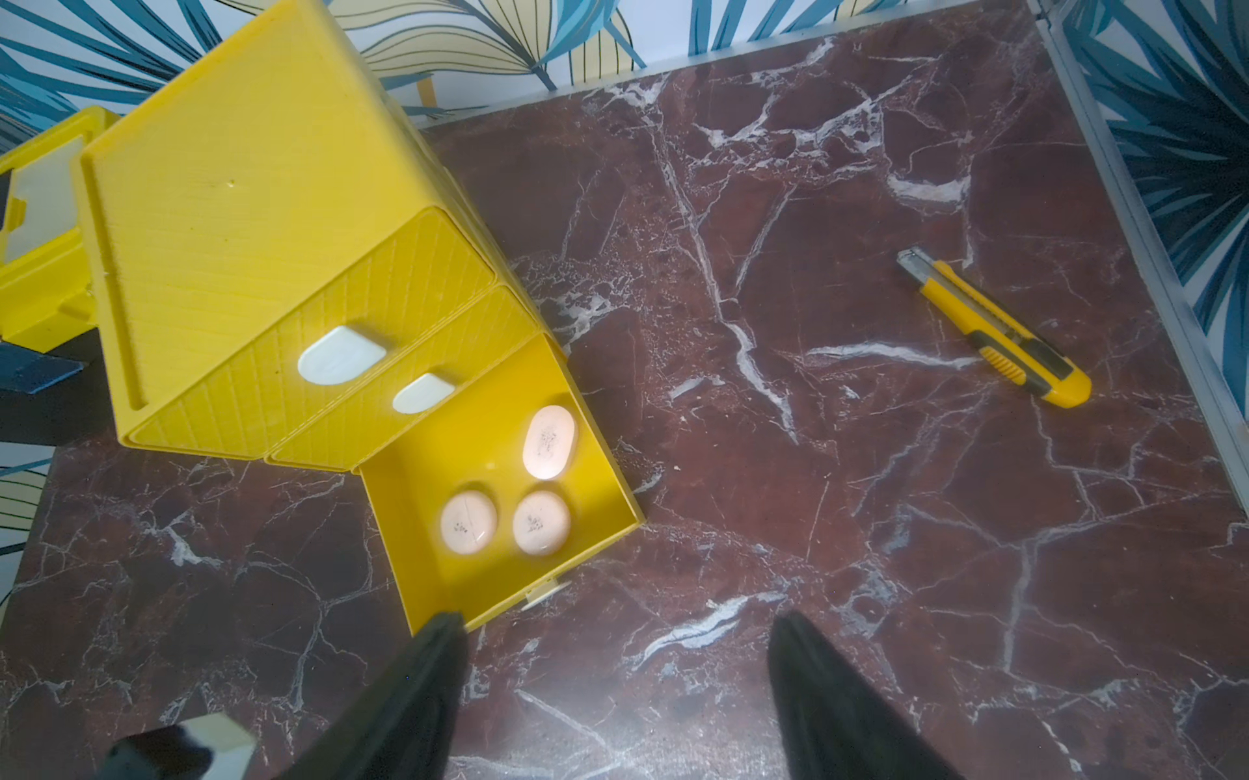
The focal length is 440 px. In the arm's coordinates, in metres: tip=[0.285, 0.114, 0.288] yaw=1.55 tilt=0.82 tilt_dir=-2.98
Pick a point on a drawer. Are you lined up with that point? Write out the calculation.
Drawer: at (405, 288)
Where the gripper would land if it went straight down: (682, 573)
Offset right in the picture ~ -0.132 m
Offset up in the picture ~ 0.140 m
Picture right, in the arm's axes = (cos(yaw), sin(yaw)) = (cos(1.55), sin(1.55)) = (0.021, 1.000)
Picture up, in the arm's axes = (-sin(yaw), cos(yaw)) = (-1.000, 0.021)
Move = offset right * picture right + offset up * picture up = -0.132 * (0.021, 1.000) + 0.140 * (-1.000, 0.021) = (-0.143, -0.129) m
Target = tip + move = (0.285, 0.114) + (-0.143, -0.129) = (0.142, -0.015) m
Distance to move = sqrt((-0.143)**2 + (-0.129)**2) = 0.193 m
Lined up (within 0.02 m)? 0.193 >= 0.02, so no
